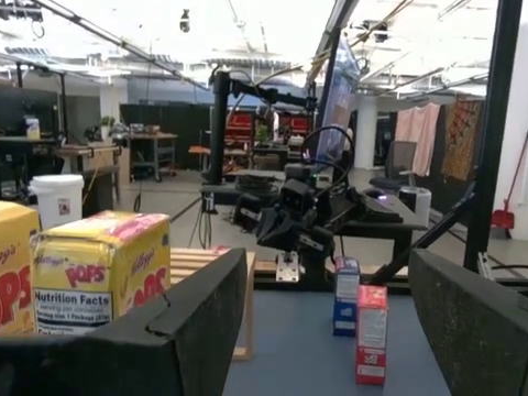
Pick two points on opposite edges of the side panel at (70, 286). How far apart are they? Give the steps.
True size ~ 3.4 cm
Edge pixels: (33, 286), (110, 288)
Apparent size = sqrt((110 - 33)**2 + (288 - 286)**2) = 77 px
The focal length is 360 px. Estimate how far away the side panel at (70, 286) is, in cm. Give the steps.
Distance from the camera = focal length * true size / apparent size = 360 * 3.4 / 77 = 15.9 cm
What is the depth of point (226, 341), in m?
0.085
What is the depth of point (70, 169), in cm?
427.3
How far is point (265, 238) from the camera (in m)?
0.582
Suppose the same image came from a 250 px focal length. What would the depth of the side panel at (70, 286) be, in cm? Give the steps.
Distance from the camera = focal length * true size / apparent size = 250 * 3.4 / 77 = 11.0 cm
